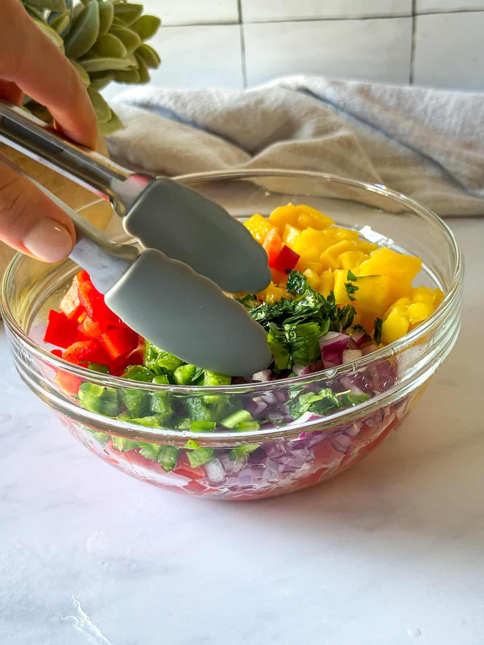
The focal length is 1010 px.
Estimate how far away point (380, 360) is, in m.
0.431
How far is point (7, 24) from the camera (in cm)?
41.3
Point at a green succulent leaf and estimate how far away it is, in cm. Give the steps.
Position in the image: (103, 63)
Endpoints: (77, 61), (129, 64)
Span in the image = √((129 - 77)² + (64 - 61)²) = 52 px
True span ≈ 3.2 cm
Depth = focal length · true span / span in the image = 1010 · 3.2 / 52 = 62.2 cm
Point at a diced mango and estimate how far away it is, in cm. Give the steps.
Position in the image: (390, 264)
Endpoints: (361, 263), (421, 266)
Span in the image = √((421 - 361)² + (266 - 263)²) = 60 px
True span ≈ 2.9 cm
Depth = focal length · true span / span in the image = 1010 · 2.9 / 60 = 48.8 cm
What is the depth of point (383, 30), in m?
0.836
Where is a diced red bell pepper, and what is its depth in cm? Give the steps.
Position in the image: (95, 302)
Endpoints: (77, 273), (109, 325)
Span in the image = √((109 - 77)² + (325 - 273)²) = 61 px
True span ≈ 3.0 cm
Depth = focal length · true span / span in the image = 1010 · 3.0 / 61 = 49.7 cm
